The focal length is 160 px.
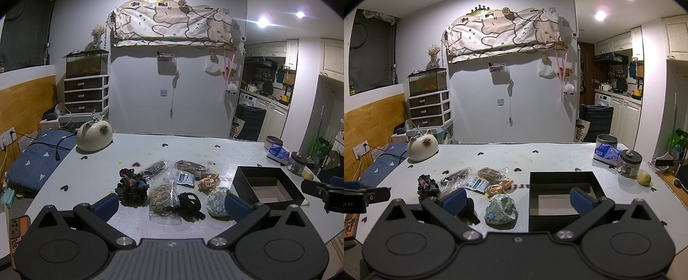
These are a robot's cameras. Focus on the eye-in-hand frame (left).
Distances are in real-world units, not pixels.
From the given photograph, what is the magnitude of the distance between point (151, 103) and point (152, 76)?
0.234 meters

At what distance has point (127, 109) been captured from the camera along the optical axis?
132.6 cm

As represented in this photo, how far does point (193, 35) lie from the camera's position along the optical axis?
0.988 metres

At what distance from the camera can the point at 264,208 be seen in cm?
8.3

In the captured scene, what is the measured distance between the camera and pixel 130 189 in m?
0.410

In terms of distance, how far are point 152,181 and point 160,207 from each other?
126 mm

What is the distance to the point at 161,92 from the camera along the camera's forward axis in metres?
1.270

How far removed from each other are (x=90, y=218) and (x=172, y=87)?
1.334 metres

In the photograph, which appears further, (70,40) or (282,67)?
(282,67)

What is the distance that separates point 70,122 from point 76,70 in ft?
1.330

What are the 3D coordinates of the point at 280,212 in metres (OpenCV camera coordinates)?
(0.068, 0.035, 0.079)

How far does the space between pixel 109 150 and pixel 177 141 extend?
12.63 inches

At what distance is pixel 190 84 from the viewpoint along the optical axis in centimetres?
124.7

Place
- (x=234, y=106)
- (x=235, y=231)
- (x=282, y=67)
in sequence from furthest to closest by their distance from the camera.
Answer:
1. (x=282, y=67)
2. (x=234, y=106)
3. (x=235, y=231)

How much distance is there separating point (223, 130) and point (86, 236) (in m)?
1.553

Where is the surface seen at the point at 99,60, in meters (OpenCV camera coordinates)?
(-0.517, -0.696, 0.915)

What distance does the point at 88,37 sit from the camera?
0.931 meters

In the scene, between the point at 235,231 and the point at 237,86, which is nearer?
the point at 235,231

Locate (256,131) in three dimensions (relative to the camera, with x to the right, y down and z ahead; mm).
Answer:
(925, -281, 1567)

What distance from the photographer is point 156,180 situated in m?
0.508

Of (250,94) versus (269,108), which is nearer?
(269,108)

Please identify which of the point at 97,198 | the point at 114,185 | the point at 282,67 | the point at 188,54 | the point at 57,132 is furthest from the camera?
the point at 282,67

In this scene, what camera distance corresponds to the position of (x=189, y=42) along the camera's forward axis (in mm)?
1025
